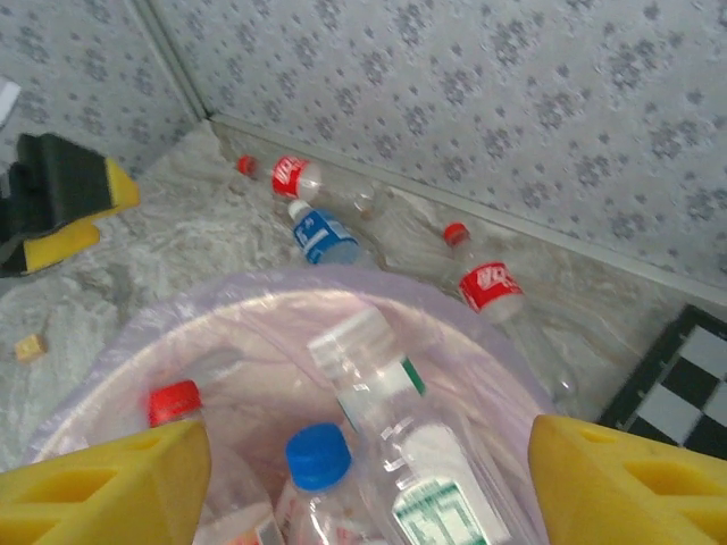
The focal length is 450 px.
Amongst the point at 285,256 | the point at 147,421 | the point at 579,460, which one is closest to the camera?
the point at 579,460

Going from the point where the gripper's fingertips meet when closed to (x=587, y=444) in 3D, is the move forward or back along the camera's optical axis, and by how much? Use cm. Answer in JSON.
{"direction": "back", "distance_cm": 1.8}

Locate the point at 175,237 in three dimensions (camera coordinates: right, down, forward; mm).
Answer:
(-293, -54, 683)

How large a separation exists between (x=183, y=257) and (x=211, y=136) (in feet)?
0.903

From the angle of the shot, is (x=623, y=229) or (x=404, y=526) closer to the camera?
(x=404, y=526)

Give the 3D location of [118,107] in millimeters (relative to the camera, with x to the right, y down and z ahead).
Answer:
(-426, -287, 760)

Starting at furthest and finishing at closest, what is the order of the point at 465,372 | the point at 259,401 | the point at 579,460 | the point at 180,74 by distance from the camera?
the point at 180,74
the point at 259,401
the point at 465,372
the point at 579,460

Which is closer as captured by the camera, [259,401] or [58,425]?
[58,425]

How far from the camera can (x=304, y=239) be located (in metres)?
0.571

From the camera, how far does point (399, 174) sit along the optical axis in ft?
2.292

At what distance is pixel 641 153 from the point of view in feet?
1.495

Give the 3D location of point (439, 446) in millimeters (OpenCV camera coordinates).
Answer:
(32, 76, 193)

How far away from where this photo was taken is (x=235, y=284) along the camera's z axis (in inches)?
9.22

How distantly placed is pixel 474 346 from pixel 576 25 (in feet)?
1.173

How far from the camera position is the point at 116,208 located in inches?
11.83

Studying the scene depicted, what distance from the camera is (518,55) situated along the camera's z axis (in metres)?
0.450

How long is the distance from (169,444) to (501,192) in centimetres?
59.4

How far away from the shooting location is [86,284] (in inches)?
25.95

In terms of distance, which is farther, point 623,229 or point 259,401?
point 623,229

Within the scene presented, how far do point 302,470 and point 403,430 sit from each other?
5.2cm

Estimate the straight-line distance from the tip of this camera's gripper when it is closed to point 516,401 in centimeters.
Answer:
11.7

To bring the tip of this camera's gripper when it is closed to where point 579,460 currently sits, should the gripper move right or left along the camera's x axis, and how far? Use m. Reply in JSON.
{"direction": "right", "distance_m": 0.035}

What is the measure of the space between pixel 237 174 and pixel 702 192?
637mm

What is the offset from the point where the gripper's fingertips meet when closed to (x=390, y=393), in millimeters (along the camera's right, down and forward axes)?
(10, 19, 107)

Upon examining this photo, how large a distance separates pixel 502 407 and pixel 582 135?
38.6cm

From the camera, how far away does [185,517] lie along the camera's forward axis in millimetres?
83

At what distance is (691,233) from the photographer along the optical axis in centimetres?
49.1
